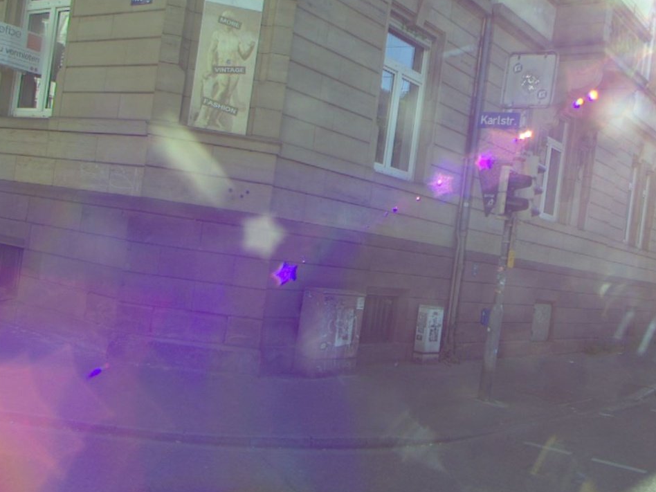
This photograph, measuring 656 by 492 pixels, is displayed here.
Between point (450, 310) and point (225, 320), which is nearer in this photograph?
point (225, 320)

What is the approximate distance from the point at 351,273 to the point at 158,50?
3456 millimetres

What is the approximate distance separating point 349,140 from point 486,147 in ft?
6.38

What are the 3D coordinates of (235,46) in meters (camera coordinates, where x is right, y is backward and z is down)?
(-1.03, -7.62, -2.14)

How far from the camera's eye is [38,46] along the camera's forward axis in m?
9.14

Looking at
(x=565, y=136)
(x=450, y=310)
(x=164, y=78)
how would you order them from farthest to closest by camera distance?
(x=565, y=136)
(x=450, y=310)
(x=164, y=78)

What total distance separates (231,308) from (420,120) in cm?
441

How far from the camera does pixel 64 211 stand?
819cm

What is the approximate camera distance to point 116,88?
7.94 m

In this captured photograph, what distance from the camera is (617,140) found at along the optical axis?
1545 centimetres

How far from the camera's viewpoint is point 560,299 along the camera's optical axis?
538 inches

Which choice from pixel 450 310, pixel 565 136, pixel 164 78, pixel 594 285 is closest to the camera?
pixel 164 78

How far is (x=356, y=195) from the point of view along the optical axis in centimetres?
885

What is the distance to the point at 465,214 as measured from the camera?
10807 millimetres

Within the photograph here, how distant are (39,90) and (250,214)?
18.4 ft

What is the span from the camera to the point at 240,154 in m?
7.54

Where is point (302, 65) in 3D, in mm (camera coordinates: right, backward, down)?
(-294, -7913, -2017)

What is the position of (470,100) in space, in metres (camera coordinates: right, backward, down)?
(2.26, -10.75, -2.21)

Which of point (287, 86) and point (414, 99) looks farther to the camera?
point (414, 99)

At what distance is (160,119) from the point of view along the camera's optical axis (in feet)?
24.2

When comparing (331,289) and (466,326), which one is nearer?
(331,289)

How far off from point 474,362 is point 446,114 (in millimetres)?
3574

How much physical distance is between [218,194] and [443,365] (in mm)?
3833
